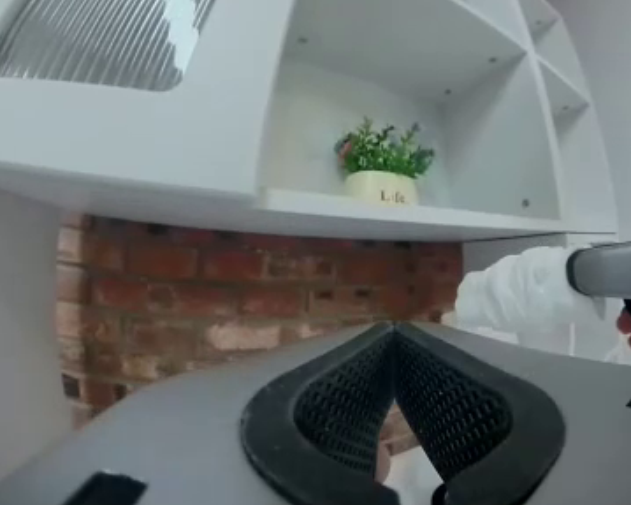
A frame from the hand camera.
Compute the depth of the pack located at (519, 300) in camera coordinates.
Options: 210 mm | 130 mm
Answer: 130 mm
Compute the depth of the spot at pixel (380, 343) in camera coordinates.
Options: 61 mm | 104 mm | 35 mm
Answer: 104 mm
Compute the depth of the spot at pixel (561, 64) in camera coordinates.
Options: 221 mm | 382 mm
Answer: 382 mm
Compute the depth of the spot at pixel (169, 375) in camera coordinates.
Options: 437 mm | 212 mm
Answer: 437 mm
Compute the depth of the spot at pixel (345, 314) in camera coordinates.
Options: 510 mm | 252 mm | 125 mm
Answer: 510 mm
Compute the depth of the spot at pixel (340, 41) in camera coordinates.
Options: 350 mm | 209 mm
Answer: 350 mm
